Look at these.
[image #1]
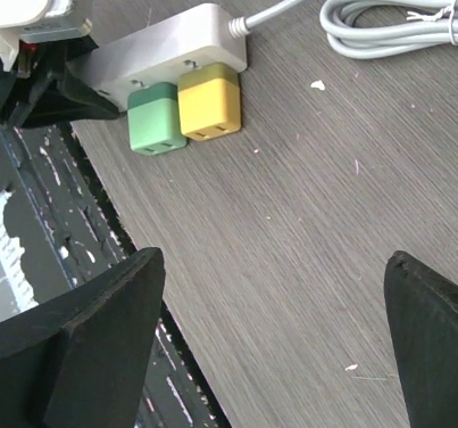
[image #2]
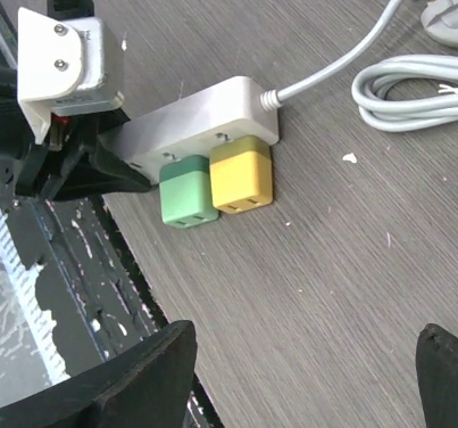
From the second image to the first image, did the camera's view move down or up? Down
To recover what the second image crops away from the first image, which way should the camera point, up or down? Down
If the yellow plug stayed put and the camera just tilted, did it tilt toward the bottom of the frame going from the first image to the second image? No
